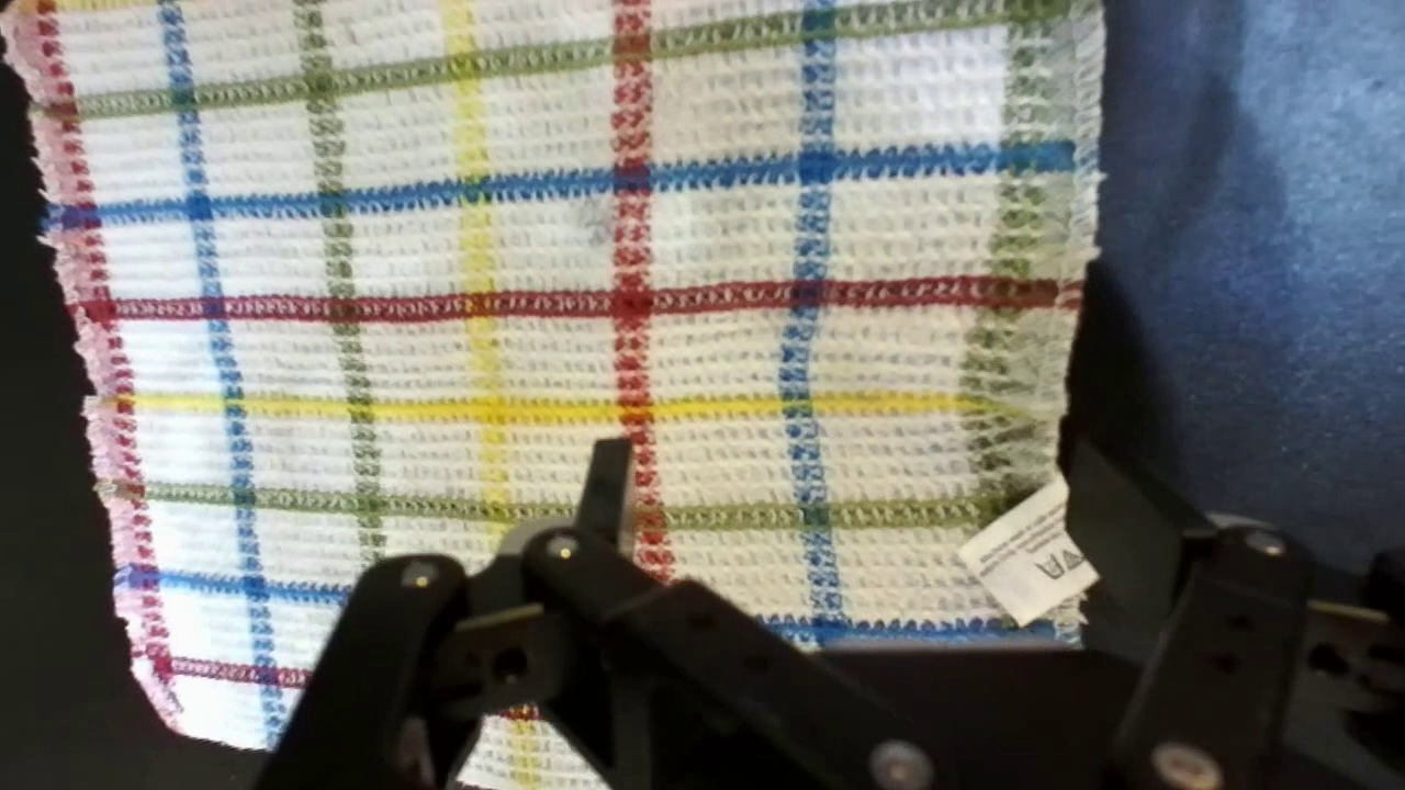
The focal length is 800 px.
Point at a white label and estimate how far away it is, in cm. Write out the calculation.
Pixel: (1032, 555)
Edge pixels: (1006, 511), (1077, 595)
Apparent span = sqrt((1077 - 1006)^2 + (595 - 511)^2) = 110 px
Real span: about 2.5 cm
Depth = focal length * real span / apparent span = 800 * 2.5 / 110 = 18.2 cm
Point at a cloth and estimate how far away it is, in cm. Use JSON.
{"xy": [714, 362], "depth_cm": 19.5}
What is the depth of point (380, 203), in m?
0.210
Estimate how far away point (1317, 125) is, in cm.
15.6
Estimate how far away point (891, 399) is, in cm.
18.2
